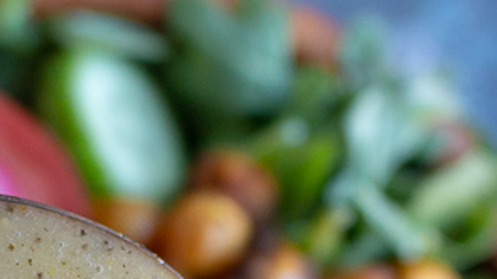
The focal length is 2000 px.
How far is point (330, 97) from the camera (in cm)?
36.0
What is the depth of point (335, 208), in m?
0.353
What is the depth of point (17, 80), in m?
0.370
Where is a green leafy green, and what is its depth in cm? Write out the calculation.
Location: (229, 54)
Edge pixels: (168, 17), (288, 92)
Size in pixels = √((288 − 168)² + (92 − 17)²) = 142 px
Physical size ≈ 2.5 cm
Distance = focal length × physical size / size in pixels = 2000 × 2.5 / 142 = 35.2 cm
